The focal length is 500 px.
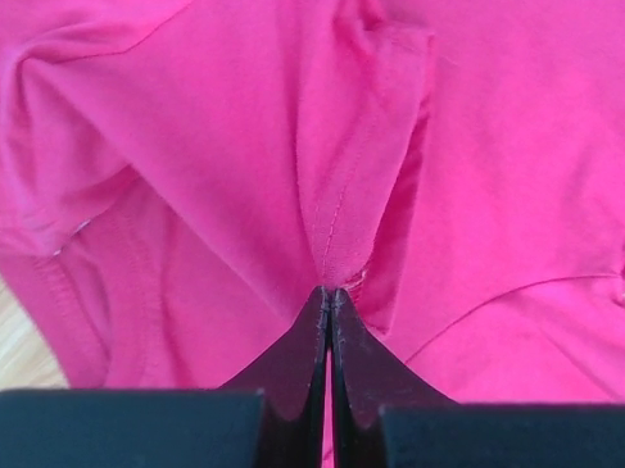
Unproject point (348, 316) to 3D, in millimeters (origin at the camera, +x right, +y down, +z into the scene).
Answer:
(9, 20, 122)

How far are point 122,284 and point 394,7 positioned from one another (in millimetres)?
186

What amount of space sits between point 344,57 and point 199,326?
0.146 metres

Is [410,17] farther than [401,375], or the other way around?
[410,17]

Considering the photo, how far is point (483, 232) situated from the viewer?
0.757 ft

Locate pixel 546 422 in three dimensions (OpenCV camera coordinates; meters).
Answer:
(0.015, 0.012, 0.031)

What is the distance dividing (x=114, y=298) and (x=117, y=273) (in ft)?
0.042

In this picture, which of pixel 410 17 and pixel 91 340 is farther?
pixel 91 340

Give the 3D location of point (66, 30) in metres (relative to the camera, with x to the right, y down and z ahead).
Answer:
(-0.102, -0.085, 0.211)

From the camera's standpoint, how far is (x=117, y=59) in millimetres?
217

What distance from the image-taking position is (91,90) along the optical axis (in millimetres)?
213

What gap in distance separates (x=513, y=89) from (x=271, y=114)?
0.109 meters

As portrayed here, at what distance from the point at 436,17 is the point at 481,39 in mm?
22

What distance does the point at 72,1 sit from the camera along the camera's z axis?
0.211 metres

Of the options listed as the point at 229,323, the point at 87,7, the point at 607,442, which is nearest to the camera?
the point at 607,442

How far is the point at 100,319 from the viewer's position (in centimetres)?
26.0

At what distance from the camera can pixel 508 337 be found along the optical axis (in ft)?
0.775

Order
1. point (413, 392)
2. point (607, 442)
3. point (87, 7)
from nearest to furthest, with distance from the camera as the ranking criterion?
point (607, 442)
point (413, 392)
point (87, 7)

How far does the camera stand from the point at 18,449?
0.032 m

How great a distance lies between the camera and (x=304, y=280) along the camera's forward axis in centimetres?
22.0

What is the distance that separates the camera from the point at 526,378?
238mm

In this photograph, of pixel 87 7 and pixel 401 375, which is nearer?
pixel 401 375

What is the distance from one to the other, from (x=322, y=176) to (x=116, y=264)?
0.386 feet
